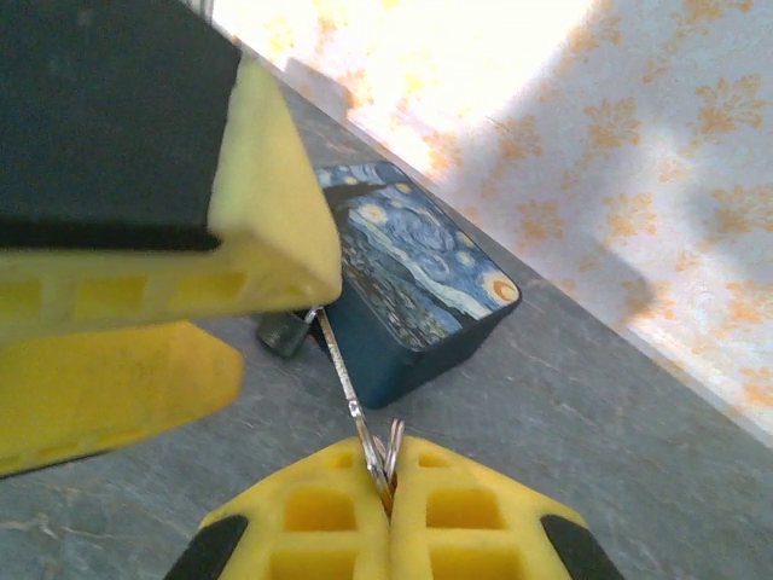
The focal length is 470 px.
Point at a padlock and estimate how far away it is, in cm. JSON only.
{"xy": [285, 330], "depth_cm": 31.9}
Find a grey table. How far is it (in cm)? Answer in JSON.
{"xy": [580, 399], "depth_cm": 41.2}
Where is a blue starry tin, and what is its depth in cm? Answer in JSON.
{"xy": [416, 285], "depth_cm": 31.4}
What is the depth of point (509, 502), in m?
0.07
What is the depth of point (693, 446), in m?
0.43
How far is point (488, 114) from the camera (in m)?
0.52
